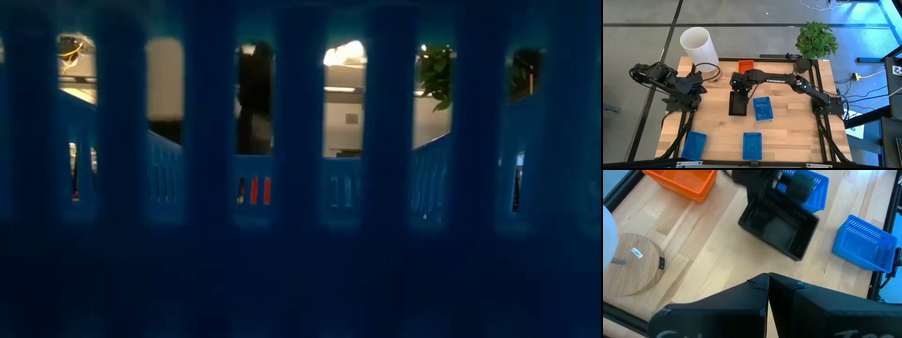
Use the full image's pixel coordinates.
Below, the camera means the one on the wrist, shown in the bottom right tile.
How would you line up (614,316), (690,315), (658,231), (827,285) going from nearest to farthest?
(690,315) < (614,316) < (658,231) < (827,285)

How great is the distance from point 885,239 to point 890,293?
159mm

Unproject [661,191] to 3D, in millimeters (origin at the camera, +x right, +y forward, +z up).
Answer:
(-252, 410, 176)

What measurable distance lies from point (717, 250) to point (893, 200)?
654 mm

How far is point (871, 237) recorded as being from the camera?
464 mm

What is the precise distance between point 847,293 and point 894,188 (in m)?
0.468

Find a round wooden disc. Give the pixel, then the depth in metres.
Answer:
(633, 265), 0.324 metres

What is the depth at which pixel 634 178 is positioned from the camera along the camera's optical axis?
397 millimetres

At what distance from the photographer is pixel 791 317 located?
0.194 ft

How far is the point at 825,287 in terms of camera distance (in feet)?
1.420

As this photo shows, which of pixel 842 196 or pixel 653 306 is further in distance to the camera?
pixel 842 196

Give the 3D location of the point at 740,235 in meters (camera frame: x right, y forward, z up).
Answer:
(-0.035, 0.422, 0.056)

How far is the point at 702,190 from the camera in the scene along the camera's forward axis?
1.174 ft

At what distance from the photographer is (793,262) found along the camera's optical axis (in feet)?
1.416

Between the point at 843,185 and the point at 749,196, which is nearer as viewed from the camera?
the point at 749,196

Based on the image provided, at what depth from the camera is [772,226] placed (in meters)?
0.383

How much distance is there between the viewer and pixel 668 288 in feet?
1.170

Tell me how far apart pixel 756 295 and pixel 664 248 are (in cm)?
39.3
